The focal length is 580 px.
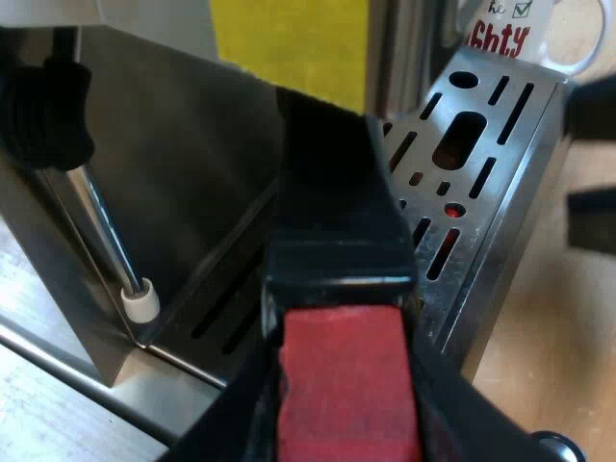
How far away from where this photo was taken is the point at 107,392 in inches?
9.57

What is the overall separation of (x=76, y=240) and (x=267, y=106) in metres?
0.12

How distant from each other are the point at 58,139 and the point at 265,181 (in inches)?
6.10

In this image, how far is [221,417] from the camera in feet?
0.28

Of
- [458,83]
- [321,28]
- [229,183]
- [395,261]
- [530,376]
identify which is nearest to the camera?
[321,28]

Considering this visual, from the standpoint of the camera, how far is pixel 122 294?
8.80 inches

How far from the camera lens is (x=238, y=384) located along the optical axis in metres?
0.09

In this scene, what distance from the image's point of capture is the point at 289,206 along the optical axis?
0.10 m

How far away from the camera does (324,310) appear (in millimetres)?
93

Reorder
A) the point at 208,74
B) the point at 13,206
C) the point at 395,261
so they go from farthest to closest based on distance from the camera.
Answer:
1. the point at 208,74
2. the point at 13,206
3. the point at 395,261

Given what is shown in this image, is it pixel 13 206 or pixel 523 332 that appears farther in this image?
pixel 523 332

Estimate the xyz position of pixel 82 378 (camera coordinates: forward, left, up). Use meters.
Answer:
(0.247, 0.098, -0.056)

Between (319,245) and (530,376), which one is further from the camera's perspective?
(530,376)

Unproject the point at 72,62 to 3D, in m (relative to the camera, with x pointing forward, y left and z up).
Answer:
(0.161, 0.067, 0.050)

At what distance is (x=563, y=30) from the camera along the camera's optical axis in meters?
0.54

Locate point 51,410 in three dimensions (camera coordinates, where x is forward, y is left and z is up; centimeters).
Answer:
(23.8, 10.7, -6.7)

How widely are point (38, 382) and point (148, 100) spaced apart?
13.0 centimetres

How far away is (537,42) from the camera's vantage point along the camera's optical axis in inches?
17.10

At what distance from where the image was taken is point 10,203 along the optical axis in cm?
17.5

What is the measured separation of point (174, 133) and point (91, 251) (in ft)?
0.18

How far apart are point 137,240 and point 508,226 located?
18.4cm

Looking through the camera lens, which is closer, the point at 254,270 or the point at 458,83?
the point at 254,270

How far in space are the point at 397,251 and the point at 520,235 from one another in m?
0.23
